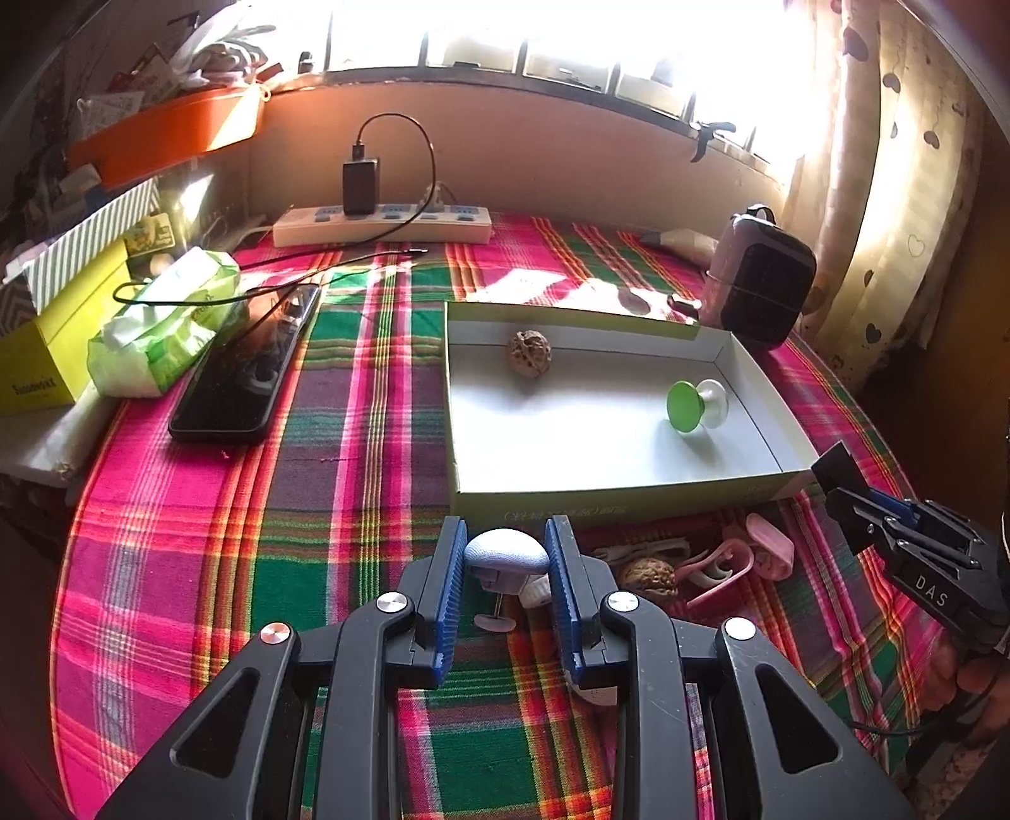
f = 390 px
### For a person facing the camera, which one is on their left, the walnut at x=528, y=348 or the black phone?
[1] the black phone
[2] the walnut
2

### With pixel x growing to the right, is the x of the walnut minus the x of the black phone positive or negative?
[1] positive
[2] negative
1

